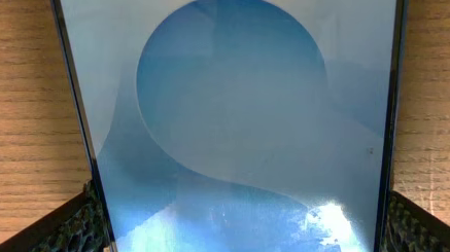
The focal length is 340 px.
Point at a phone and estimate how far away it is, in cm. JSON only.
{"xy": [229, 6], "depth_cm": 7.7}
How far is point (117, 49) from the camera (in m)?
0.081
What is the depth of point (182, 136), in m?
0.087
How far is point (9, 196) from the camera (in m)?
0.102
